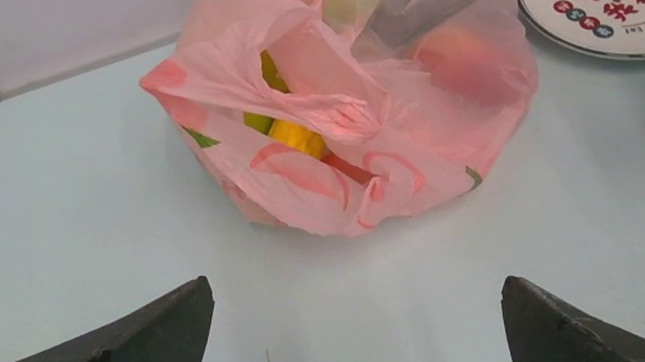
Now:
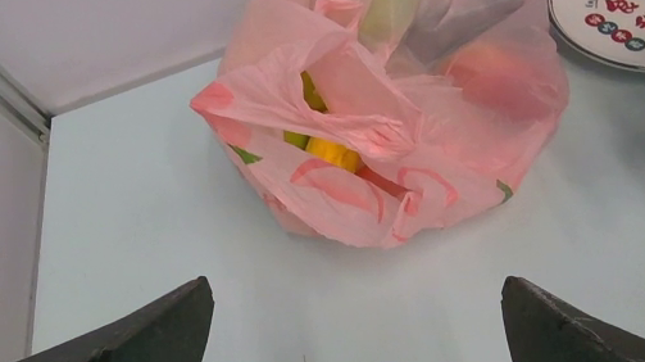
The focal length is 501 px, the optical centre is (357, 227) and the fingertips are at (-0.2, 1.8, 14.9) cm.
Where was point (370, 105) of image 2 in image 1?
[333, 86]
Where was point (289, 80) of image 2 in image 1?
[246, 57]
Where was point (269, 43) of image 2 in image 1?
[227, 18]
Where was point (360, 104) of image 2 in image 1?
[324, 85]
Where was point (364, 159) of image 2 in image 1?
[328, 143]
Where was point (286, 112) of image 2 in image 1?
[244, 91]
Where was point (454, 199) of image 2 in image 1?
[422, 185]
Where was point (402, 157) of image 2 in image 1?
[367, 139]
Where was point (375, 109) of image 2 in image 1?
[338, 89]
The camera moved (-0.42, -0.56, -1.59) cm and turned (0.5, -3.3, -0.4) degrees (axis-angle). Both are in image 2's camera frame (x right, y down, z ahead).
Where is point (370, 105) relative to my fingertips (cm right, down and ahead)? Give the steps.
In image 1: (333, 86)
Lens distortion: small
Corrected for the turn = (333, 86) rotated by (-0.5, 3.3, 0.4) degrees = (363, 91)
Parallax in y = 91 - 105 = -14 px
Pixels from centre = 91 - 227 = -136 px
Depth = (focal length × move down - pixels from centre × move ahead) / parallax = (501 × (-0.56) - (-136) × (-1.59)) / (-14) = (-280.56 - 216.24) / (-14) = -496.8 / (-14) = 35.5 cm
Right of the camera = (x - centre x) × depth / focal length = (370 - 357) × 35.5 / 501 = 0.9 cm
Down from the camera = (y - centre y) × depth / focal length = (105 - 227) × 35.5 / 501 = -8.6 cm
Offset = (right, down, depth) - fingertips = (0.9, -8.6, 35.5) - (-0.2, 1.8, 14.9) = (1.1, -10.4, 20.6) cm
Would closing now pinch that exact spot? no
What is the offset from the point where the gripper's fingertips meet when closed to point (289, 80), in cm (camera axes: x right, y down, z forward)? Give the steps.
In image 1: (246, 57)
Lens distortion: small
Corrected for the turn = (246, 57) rotated by (-0.5, 3.3, 0.4) degrees = (277, 63)
Parallax in y = 63 - 80 = -17 px
Pixels from centre = 63 - 227 = -164 px
Depth = (focal length × move down - pixels from centre × move ahead) / parallax = (501 × (-0.56) - (-164) × (-1.59)) / (-17) = (-280.56 - 260.76) / (-17) = -541.32 / (-17) = 31.8 cm
Right of the camera = (x - centre x) × depth / focal length = (289 - 357) × 31.8 / 501 = -4.3 cm
Down from the camera = (y - centre y) × depth / focal length = (80 - 227) × 31.8 / 501 = -9.3 cm
Offset = (right, down, depth) - fingertips = (-4.3, -9.3, 31.8) - (-0.2, 1.8, 14.9) = (-4.1, -11.1, 16.9) cm
Would closing now pinch that exact spot? no
